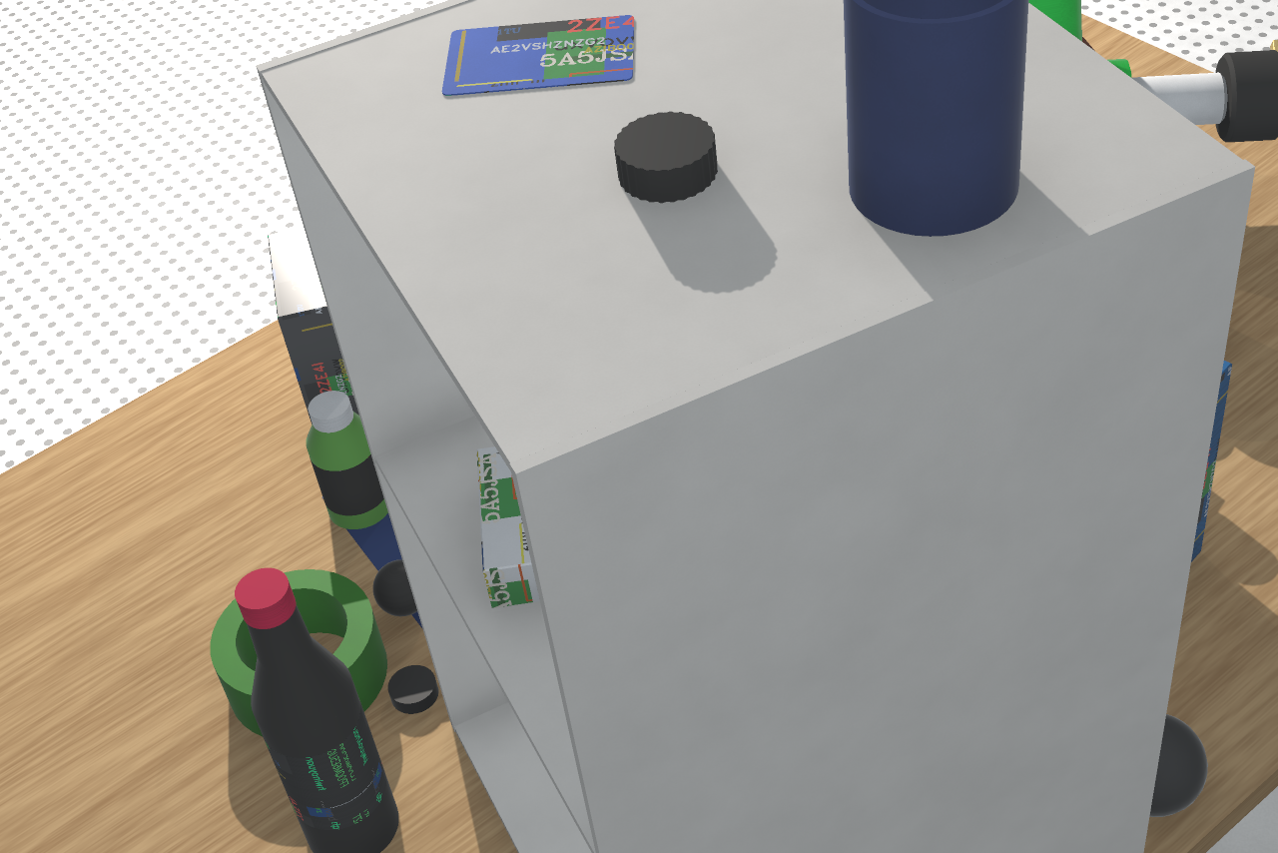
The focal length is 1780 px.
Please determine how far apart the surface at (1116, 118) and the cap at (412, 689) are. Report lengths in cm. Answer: 65.5
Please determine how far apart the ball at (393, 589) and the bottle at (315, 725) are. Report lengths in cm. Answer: 21.9
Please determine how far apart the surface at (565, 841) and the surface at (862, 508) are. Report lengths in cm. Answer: 46.7
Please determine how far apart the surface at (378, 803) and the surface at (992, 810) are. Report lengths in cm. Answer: 38.8
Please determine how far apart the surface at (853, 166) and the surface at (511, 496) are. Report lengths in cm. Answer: 30.8
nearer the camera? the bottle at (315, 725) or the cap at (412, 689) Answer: bottle
